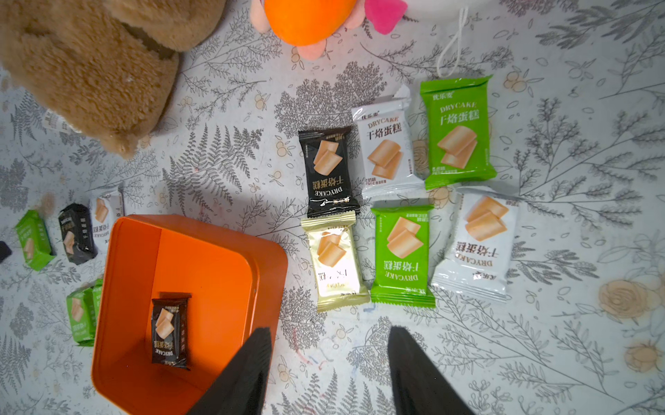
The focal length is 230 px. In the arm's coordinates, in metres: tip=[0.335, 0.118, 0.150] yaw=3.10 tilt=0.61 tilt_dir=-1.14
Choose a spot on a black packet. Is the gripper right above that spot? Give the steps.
Black packet: at (329, 187)
Where the gripper would land: (372, 275)
Offset right in the picture ≈ -0.038 m
Offset up in the picture ≈ 0.077 m
Picture right, in the arm's axes = (cos(yaw), sin(yaw)) = (cos(3.10), sin(3.10)) = (-0.999, 0.042)
Picture up, in the arm's axes = (-sin(yaw), cos(yaw)) = (-0.042, -0.999)
Move = offset right × picture right + offset up × picture up = -0.038 × (-0.999, 0.042) + 0.077 × (-0.042, -0.999) = (0.035, -0.079) m
Target = tip + move = (0.335, 0.118) + (0.035, -0.079) = (0.370, 0.039) m
Distance to move = √(0.035² + (-0.079)²) = 0.086 m
Lined up (within 0.02 m)? 0.086 ≥ 0.02, so no
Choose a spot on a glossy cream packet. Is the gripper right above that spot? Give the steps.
Glossy cream packet: at (340, 288)
Where the gripper would land: (372, 275)
Offset right in the picture ≈ -0.029 m
Offset up in the picture ≈ -0.011 m
Picture right, in the arm's axes = (cos(yaw), sin(yaw)) = (cos(3.10), sin(3.10)) = (-0.999, 0.042)
Picture up, in the arm's axes = (-sin(yaw), cos(yaw)) = (-0.042, -0.999)
Move = offset right × picture right + offset up × picture up = -0.029 × (-0.999, 0.042) + (-0.011) × (-0.042, -0.999) = (0.029, 0.010) m
Target = tip + move = (0.335, 0.118) + (0.029, 0.010) = (0.364, 0.128) m
Distance to move = √(0.029² + 0.010²) = 0.031 m
Lined up (within 0.02 m)? 0.031 ≥ 0.02, so no
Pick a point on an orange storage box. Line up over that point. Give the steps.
Orange storage box: at (169, 252)
Where the gripper would land: (372, 275)
Offset right in the picture ≈ -0.257 m
Offset up in the picture ≈ 0.009 m
Picture right, in the arm's axes = (cos(yaw), sin(yaw)) = (cos(3.10), sin(3.10)) = (-0.999, 0.042)
Picture up, in the arm's axes = (-sin(yaw), cos(yaw)) = (-0.042, -0.999)
Move = offset right × picture right + offset up × picture up = -0.257 × (-0.999, 0.042) + 0.009 × (-0.042, -0.999) = (0.256, -0.020) m
Target = tip + move = (0.335, 0.118) + (0.256, -0.020) = (0.591, 0.098) m
Distance to move = √(0.256² + (-0.020)²) = 0.257 m
Lined up to begin with (within 0.02 m)? 0.257 ≥ 0.02, so no
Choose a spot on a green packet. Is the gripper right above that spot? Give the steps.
Green packet: at (455, 98)
Where the gripper would land: (372, 275)
Offset right in the picture ≈ 0.070 m
Offset up in the picture ≈ 0.142 m
Picture right, in the arm's axes = (cos(yaw), sin(yaw)) = (cos(3.10), sin(3.10)) = (-0.999, 0.042)
Picture up, in the arm's axes = (-sin(yaw), cos(yaw)) = (-0.042, -0.999)
Move = offset right × picture right + offset up × picture up = 0.070 × (-0.999, 0.042) + 0.142 × (-0.042, -0.999) = (-0.076, -0.139) m
Target = tip + move = (0.335, 0.118) + (-0.076, -0.139) = (0.259, -0.021) m
Distance to move = √((-0.076)² + (-0.139)²) = 0.158 m
Lined up (within 0.02 m)? 0.158 ≥ 0.02, so no
